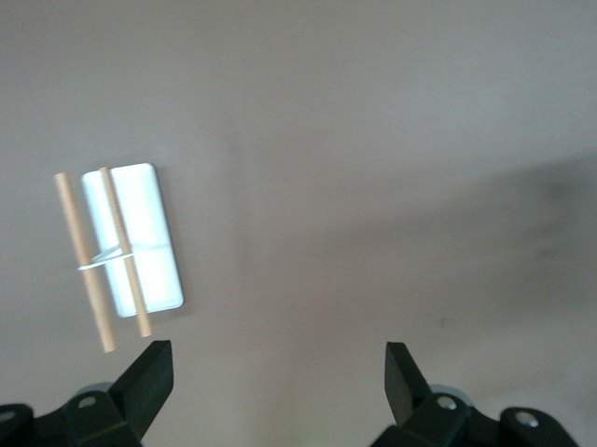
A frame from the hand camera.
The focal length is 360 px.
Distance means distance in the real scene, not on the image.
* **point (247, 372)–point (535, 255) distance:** 56.7 centimetres
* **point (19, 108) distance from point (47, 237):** 19.8 centimetres
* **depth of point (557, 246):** 66.1 centimetres
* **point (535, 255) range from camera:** 66.0 centimetres
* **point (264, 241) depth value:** 60.8 centimetres
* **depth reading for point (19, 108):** 54.0 centimetres
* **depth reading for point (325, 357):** 65.3 centimetres
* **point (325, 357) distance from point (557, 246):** 47.4 centimetres
